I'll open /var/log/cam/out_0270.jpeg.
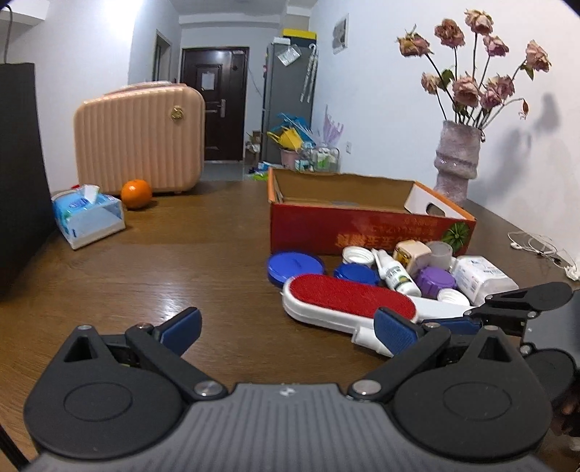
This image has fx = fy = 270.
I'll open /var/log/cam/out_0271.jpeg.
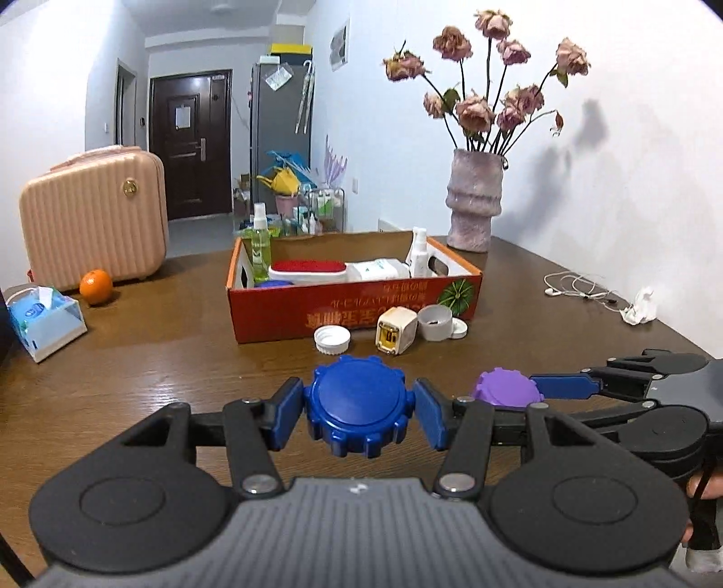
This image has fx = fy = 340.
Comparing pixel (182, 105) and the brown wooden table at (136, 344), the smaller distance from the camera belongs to the brown wooden table at (136, 344).
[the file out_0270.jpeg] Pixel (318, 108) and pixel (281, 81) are 555mm apart.
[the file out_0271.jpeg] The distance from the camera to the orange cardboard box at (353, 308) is 402mm.
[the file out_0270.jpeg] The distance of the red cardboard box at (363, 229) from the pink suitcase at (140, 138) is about 465mm.
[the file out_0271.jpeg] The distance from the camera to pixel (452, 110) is 595mm.
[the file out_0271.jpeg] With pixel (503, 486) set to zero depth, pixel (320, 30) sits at 2208mm.
